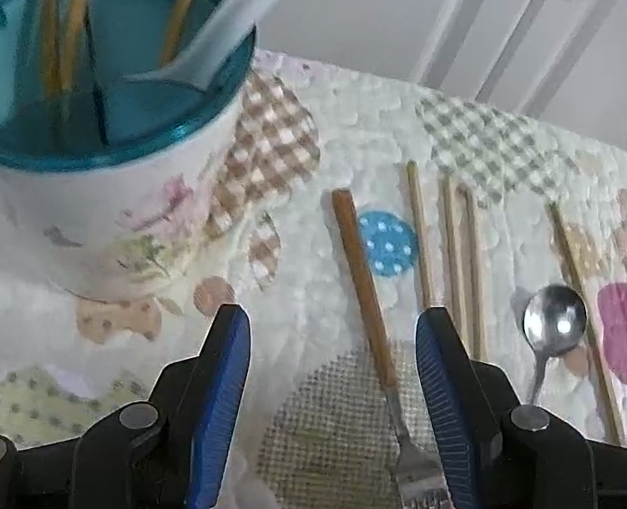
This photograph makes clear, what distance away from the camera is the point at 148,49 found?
0.644 ft

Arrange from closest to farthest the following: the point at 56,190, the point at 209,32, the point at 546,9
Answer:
the point at 56,190
the point at 209,32
the point at 546,9

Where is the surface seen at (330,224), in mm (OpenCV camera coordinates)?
(9, -16, 277)

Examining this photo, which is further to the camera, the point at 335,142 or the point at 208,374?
the point at 335,142

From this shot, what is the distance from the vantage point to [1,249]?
0.743ft

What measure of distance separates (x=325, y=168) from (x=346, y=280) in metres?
0.072

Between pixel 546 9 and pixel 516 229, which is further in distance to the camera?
pixel 546 9

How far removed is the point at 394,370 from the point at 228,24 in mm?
169

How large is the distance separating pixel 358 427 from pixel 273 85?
21.5cm

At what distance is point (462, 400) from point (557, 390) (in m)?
0.204

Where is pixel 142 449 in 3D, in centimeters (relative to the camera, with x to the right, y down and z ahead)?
(-2.8, 3.2, 7.6)

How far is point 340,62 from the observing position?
576 millimetres

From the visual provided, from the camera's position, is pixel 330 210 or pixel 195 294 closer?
pixel 195 294

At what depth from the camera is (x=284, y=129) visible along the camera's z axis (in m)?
0.303

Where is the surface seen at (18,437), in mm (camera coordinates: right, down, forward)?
(-126, 82, 185)

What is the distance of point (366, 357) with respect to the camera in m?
0.242

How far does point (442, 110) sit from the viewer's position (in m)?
0.343

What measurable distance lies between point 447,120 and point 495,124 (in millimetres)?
39

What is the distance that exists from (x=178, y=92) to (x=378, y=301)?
14.6 cm

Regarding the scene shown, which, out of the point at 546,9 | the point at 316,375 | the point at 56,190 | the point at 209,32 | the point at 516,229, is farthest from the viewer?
the point at 546,9

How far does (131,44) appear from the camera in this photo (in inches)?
7.72

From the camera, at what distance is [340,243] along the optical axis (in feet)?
0.892

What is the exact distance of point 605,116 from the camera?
0.643 metres
